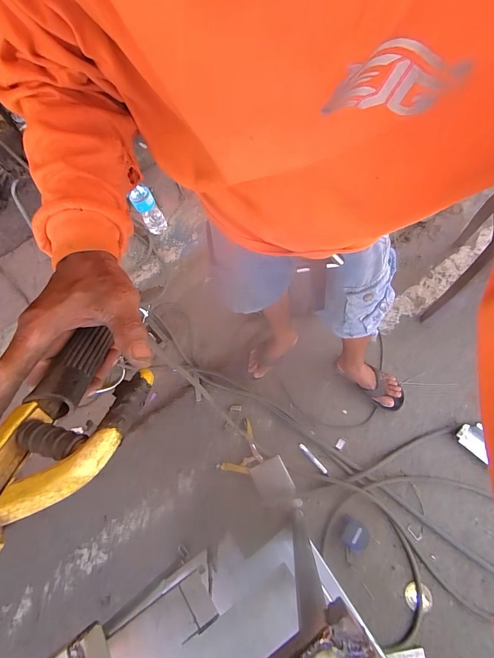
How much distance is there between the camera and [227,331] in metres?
1.247

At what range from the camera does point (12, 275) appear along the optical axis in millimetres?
1314

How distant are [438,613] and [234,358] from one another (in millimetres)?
934

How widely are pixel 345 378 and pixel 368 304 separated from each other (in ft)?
1.530

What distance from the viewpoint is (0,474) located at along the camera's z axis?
0.189 meters

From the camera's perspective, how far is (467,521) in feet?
2.991

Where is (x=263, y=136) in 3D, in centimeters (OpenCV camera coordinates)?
(1.3, -15.1, 25.2)

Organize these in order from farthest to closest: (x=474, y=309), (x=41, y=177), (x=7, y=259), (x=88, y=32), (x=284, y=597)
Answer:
(x=7, y=259) → (x=474, y=309) → (x=284, y=597) → (x=41, y=177) → (x=88, y=32)

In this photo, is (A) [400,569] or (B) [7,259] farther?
(B) [7,259]

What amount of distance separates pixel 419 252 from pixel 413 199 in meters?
1.064

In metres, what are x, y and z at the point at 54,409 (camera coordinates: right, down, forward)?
(-0.134, 0.056, 0.224)

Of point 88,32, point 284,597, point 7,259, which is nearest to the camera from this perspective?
point 88,32

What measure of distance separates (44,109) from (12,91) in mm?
46

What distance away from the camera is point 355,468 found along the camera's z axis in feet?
3.226

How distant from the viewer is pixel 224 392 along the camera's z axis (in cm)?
114.1

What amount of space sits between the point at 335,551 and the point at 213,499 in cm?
37.8

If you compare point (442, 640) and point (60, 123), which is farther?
point (442, 640)

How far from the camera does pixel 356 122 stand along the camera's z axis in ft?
0.754

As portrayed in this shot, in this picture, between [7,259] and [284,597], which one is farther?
[7,259]

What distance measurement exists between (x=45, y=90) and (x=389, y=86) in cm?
28.1

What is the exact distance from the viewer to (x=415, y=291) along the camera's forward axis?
1.160 meters

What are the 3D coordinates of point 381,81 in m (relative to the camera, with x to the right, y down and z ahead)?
(0.083, -0.152, 0.198)

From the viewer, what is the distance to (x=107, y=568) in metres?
0.965
